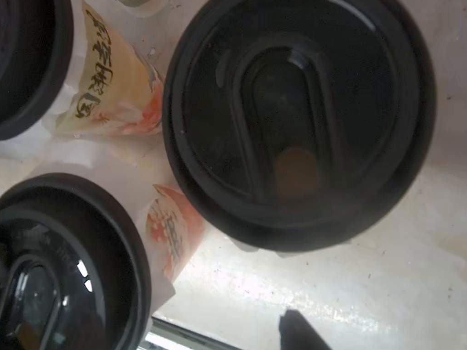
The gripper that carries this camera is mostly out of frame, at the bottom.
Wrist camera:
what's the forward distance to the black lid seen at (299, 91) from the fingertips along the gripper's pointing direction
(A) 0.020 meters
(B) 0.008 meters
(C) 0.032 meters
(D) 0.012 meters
(C) 0.032 meters
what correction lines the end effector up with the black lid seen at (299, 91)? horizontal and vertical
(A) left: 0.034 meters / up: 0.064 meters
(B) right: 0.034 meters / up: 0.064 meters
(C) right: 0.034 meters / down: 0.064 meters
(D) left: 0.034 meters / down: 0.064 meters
(B) right: 0.034 meters / up: 0.064 meters
